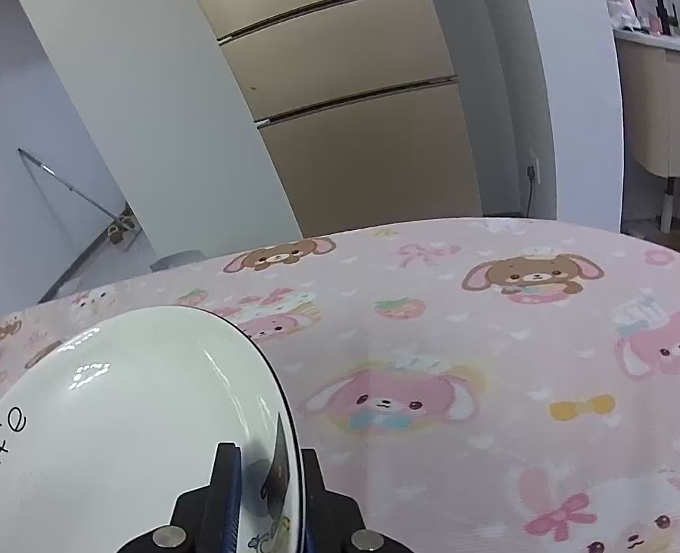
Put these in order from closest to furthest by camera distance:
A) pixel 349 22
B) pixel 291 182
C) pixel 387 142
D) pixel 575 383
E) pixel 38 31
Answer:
pixel 575 383
pixel 349 22
pixel 387 142
pixel 291 182
pixel 38 31

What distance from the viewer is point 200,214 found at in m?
1.82

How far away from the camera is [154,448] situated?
0.15 meters

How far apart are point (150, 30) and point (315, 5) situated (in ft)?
2.88

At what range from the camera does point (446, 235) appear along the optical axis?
1.044ft

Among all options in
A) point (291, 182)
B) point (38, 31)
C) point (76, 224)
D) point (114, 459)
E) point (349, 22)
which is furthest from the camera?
point (76, 224)

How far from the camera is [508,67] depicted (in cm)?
122.3

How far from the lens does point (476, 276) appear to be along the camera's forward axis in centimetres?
26.8

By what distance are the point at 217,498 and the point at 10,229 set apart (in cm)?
303.2

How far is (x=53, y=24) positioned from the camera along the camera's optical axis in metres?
1.24

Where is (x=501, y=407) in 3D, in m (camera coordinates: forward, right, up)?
(0.181, 0.079, -0.058)

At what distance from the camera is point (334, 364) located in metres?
0.23

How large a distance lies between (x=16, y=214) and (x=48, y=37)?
1.50m

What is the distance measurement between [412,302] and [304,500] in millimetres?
190

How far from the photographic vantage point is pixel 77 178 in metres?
2.81

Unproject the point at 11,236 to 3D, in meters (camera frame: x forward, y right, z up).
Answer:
(2.175, -2.167, 0.380)

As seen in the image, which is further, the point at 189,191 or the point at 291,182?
the point at 189,191

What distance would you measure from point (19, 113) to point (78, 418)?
3311 millimetres

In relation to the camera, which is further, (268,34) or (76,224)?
(76,224)

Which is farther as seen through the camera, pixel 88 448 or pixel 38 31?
pixel 38 31

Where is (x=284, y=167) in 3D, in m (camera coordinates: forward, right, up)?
(1.092, -0.140, 0.296)

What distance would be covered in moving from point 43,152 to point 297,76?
2.64 meters

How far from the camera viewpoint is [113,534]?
12.7cm
